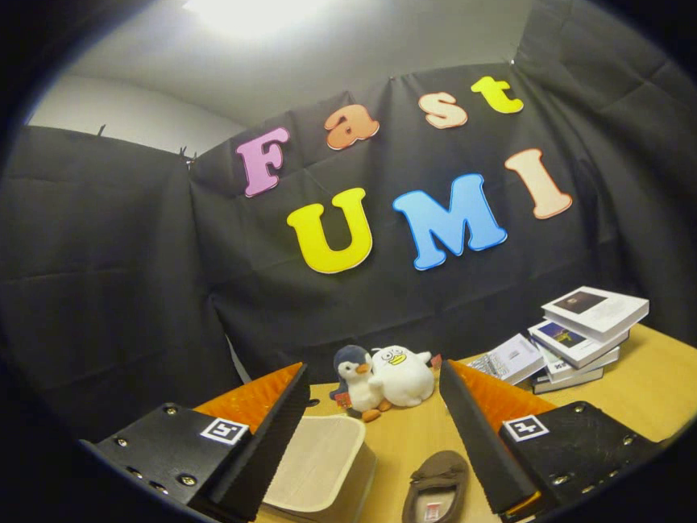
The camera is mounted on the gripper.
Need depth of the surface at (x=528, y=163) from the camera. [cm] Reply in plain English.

The surface at (x=528, y=163) has a depth from the camera of 76 centimetres.

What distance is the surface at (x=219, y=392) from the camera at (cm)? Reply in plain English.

The camera is separated from the surface at (x=219, y=392) by 88 centimetres.

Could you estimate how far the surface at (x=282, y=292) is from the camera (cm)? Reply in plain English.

The camera is separated from the surface at (x=282, y=292) by 103 centimetres.

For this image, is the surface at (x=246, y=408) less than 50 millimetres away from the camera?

No.

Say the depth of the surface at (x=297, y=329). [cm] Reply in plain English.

Along the camera's viewing axis, the surface at (x=297, y=329) is 102 centimetres out.

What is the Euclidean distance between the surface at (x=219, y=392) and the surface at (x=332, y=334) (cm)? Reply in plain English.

The estimated distance from the surface at (x=332, y=334) to the surface at (x=219, y=392) is 58 centimetres.

